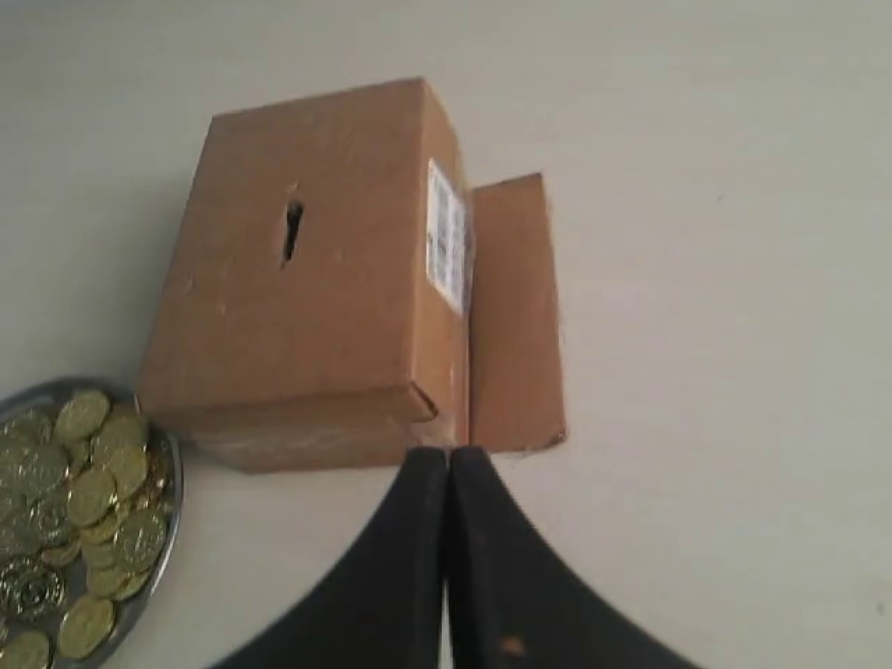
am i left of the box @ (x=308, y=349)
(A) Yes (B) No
B
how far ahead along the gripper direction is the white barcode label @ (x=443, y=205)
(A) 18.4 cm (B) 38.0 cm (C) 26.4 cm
C
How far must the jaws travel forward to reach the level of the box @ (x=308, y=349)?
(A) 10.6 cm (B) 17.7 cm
B
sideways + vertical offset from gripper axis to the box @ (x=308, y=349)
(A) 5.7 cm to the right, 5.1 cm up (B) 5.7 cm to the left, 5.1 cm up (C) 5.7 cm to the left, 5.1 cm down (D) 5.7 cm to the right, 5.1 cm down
C
